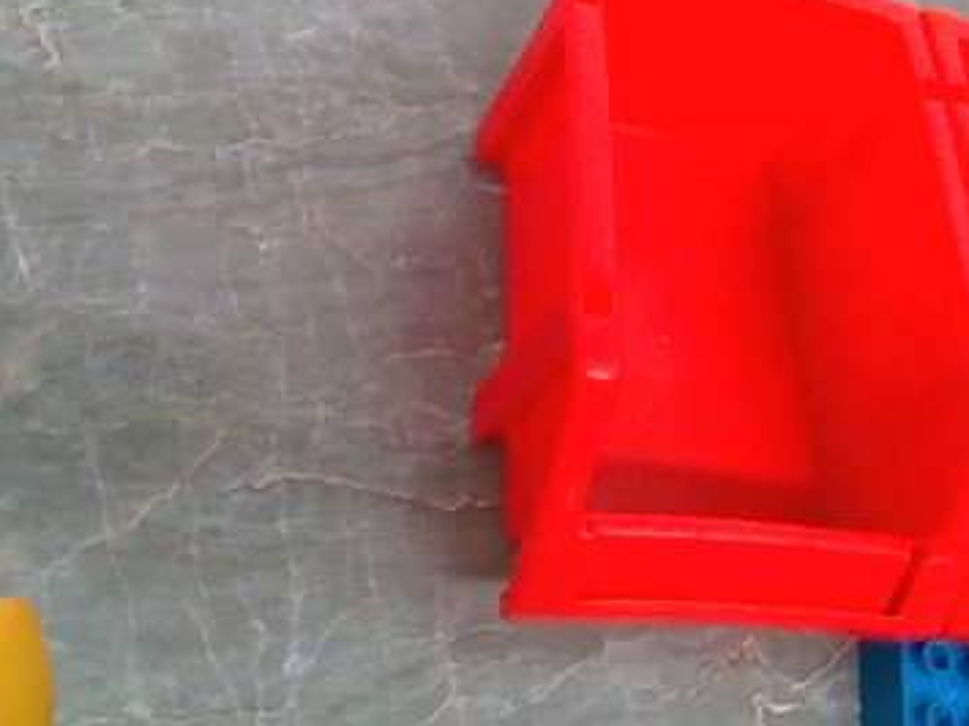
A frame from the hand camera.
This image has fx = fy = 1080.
How far do I shift left or right to line up with the small blue brick at column 934, row 700 in inches? For the small blue brick at column 934, row 700: 3.9 inches right.
Let me know the depth of the small blue brick at column 934, row 700. [inches] It's about 11.1 inches away.
Find the gripper-frame vertical offset from the pointing axis to the small blue brick at column 934, row 700. [inches] Roughly 6.2 inches down.
